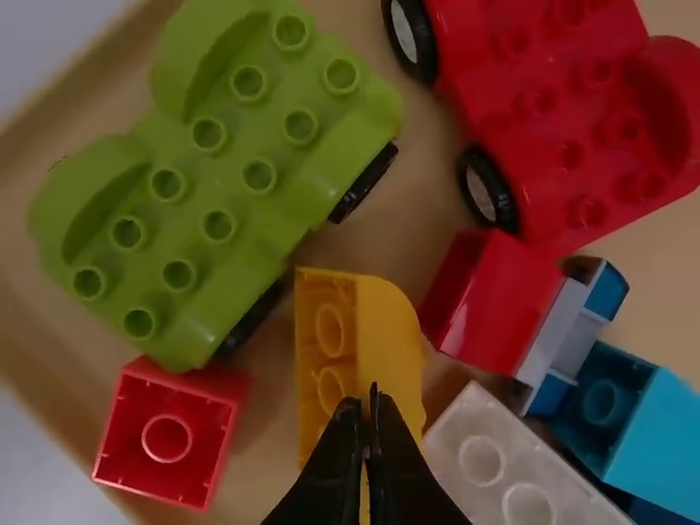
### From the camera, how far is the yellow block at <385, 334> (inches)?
Roughly 3.8 inches from the viewpoint.

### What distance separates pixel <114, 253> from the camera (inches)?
4.4 inches or so.

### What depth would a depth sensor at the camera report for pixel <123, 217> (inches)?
About 4.3 inches from the camera.

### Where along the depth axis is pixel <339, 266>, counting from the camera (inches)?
About 5.2 inches.

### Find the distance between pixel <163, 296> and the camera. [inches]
Roughly 4.4 inches.

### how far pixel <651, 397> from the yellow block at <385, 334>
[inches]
My estimate is 2.7 inches.

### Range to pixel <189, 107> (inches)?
4.3 inches.

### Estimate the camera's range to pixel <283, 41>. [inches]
4.4 inches from the camera.

